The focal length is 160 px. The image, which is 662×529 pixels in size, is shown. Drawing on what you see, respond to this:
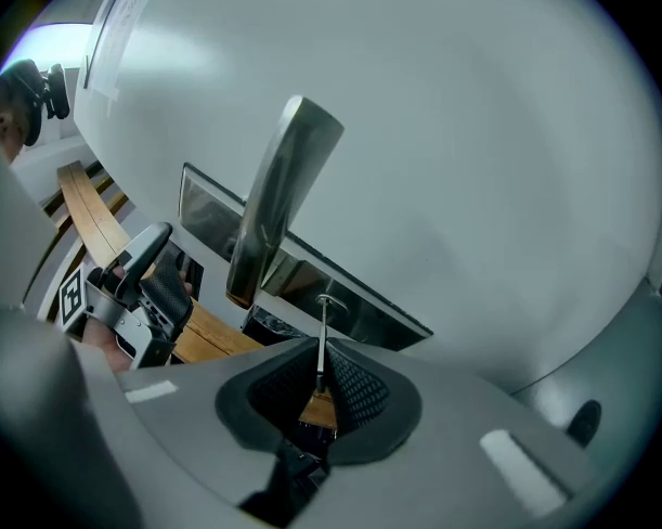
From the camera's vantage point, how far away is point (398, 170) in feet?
0.305

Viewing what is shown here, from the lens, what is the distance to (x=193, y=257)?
18.2 centimetres

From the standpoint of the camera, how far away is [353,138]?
0.289ft

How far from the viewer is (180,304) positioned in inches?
6.66

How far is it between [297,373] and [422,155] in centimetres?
15.0

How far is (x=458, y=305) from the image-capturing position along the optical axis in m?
0.141

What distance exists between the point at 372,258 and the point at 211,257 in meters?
0.183

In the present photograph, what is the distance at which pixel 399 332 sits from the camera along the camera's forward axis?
0.566ft

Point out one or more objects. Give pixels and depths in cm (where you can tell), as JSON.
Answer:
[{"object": "slim key", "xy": [322, 337]}, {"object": "lever handle", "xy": [273, 201], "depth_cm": 5.8}, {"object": "metal lock plate", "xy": [366, 309], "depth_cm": 16.0}, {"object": "white door", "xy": [449, 147], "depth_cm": 7.7}]

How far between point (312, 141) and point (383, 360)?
0.330 feet

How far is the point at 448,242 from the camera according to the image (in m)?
0.111

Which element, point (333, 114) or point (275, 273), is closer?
point (333, 114)

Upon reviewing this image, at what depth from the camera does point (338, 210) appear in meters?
0.116

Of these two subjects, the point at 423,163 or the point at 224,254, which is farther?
the point at 224,254

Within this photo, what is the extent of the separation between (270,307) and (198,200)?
14.6cm

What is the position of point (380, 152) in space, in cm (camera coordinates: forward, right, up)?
(8.9, 3.2, 7.1)

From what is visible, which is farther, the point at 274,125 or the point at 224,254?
the point at 224,254

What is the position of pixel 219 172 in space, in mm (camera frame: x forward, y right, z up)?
(116, -98, 80)
